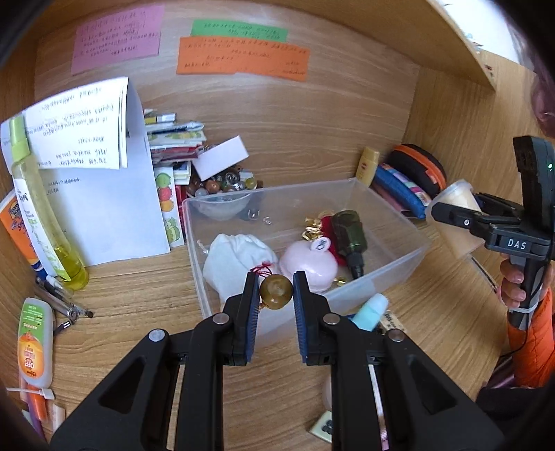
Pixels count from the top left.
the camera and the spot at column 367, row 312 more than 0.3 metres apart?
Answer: nope
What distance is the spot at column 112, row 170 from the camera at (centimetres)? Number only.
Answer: 16.2
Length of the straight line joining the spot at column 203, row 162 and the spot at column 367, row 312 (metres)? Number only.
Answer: 0.263
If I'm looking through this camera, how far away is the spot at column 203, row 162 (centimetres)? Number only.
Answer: 25.6
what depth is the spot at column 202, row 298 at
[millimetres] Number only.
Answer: 133
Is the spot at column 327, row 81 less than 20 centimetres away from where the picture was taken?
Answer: nope
